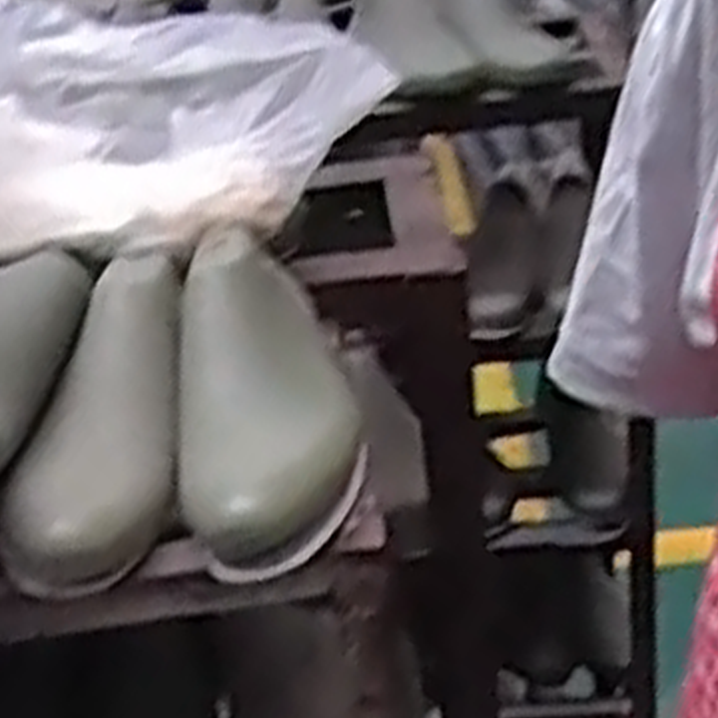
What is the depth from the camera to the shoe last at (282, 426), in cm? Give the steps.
Opposite edges: (242, 229), (242, 583)
True span parallel to the image plane ≈ 18.6 cm
Span in the image = 583 − 229 = 354 px
Focal length ≈ 1460 px
Distance = focal length × true span / span in the image = 1460 × 18.6 / 354 = 76.7 cm
